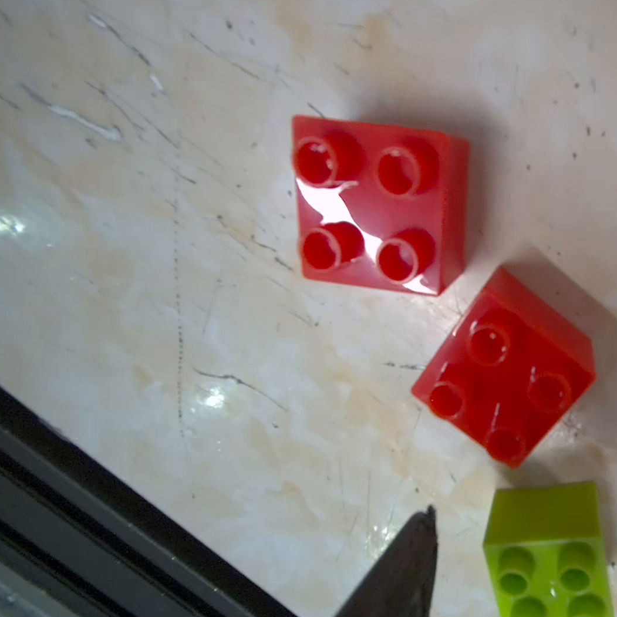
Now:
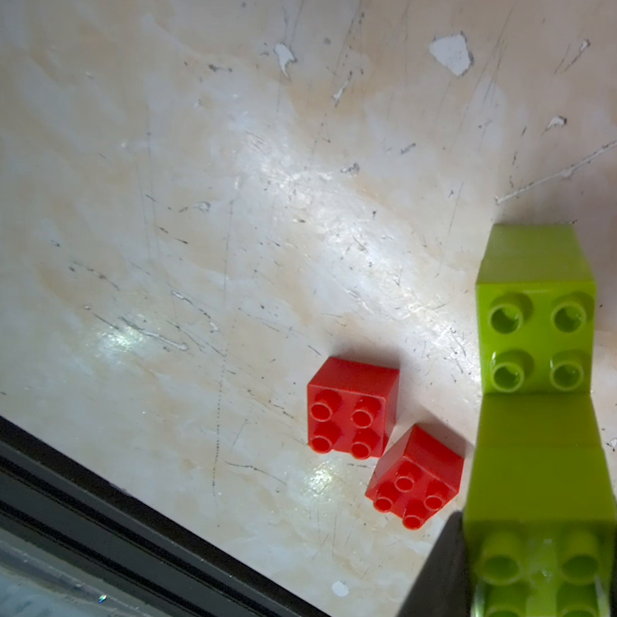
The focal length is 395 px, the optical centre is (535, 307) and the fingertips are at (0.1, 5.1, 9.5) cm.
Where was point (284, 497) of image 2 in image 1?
[286, 437]
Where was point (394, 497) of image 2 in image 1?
[468, 383]
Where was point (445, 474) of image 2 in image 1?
[565, 340]
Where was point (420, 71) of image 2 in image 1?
out of view
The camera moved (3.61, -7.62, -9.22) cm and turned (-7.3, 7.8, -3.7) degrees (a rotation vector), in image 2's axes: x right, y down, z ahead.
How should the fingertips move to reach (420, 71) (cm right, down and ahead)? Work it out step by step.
In image 1: out of view, so can't triangulate
Depth ≈ 13.2 cm
Right of the camera ≈ -3.9 cm
Down from the camera ≈ -7.3 cm
From the fingertips = (right, down, depth) - fingertips = (-3.9, -7.3, 13.2) - (0.1, 5.1, 9.5) = (-4.0, -12.4, 3.7) cm
Between the fingers? no
